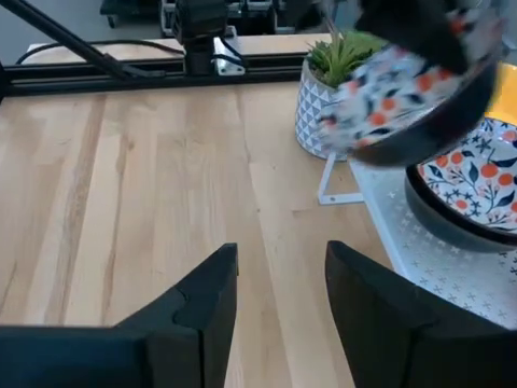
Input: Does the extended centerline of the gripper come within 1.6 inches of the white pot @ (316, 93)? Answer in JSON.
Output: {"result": false}
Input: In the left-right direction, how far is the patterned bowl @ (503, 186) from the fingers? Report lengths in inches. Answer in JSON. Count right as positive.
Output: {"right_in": 8.2}
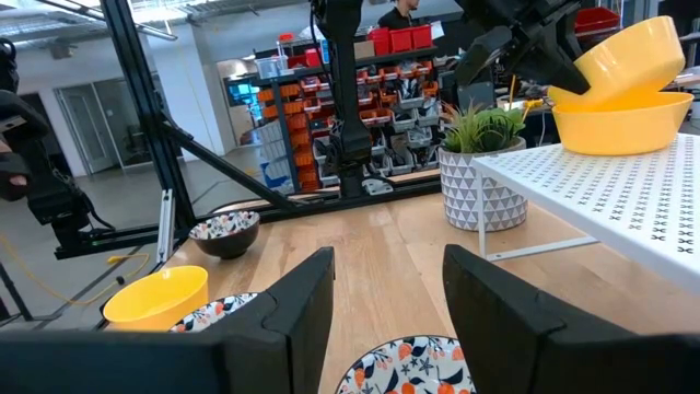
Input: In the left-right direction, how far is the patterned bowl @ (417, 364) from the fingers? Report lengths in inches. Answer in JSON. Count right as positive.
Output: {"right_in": 1.5}
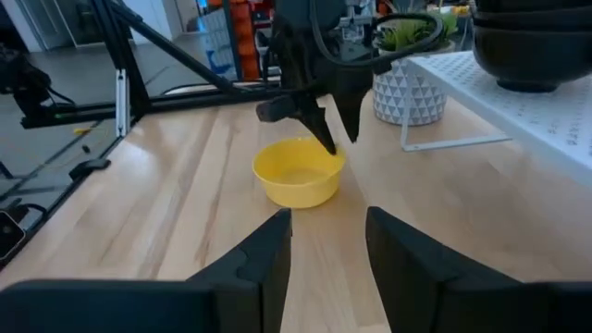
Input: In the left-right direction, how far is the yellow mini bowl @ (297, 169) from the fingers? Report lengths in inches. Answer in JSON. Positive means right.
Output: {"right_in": -0.5}
